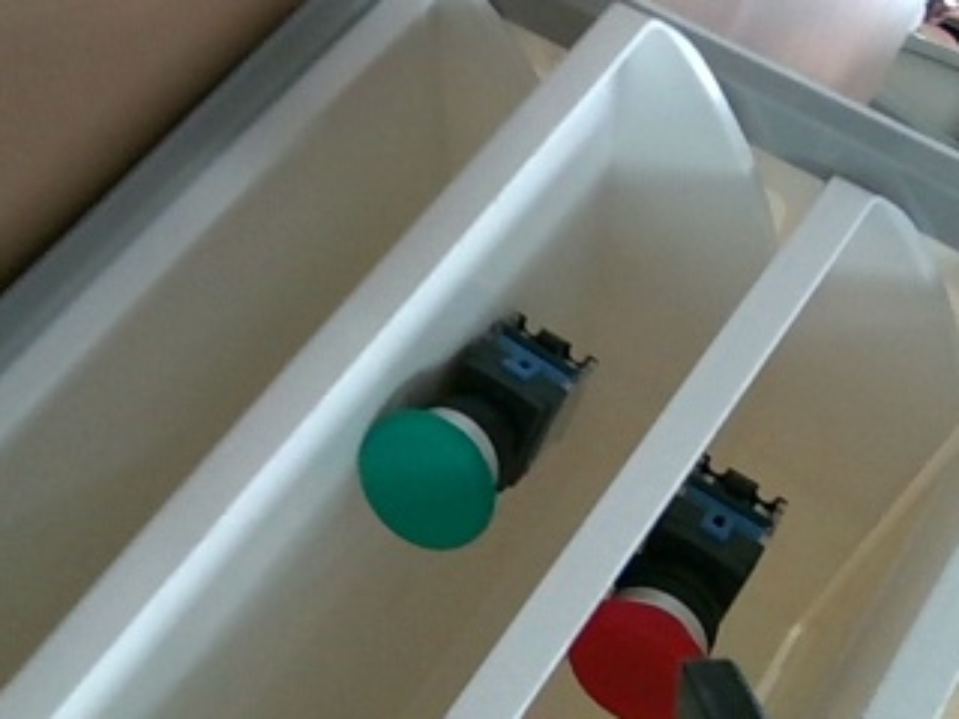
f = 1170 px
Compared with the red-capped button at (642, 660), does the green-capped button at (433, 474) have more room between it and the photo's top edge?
no
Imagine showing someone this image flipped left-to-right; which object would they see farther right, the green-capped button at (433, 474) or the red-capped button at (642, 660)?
the green-capped button
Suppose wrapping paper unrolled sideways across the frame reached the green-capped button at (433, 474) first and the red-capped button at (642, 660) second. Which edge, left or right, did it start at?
left
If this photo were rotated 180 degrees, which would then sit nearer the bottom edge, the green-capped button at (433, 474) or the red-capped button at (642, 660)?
the green-capped button
